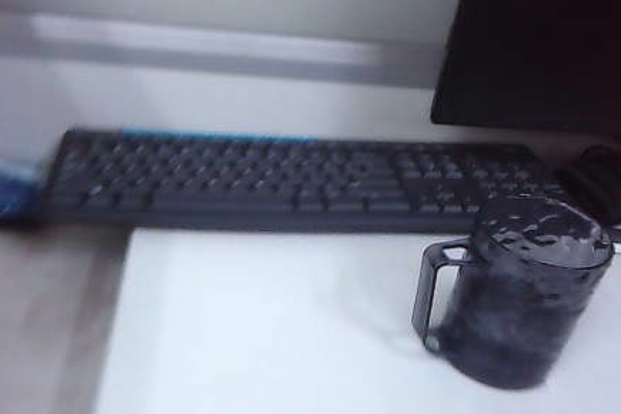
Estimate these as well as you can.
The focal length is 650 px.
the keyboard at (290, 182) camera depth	0.54 m
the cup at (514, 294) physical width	0.09 m
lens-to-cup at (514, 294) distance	0.38 m
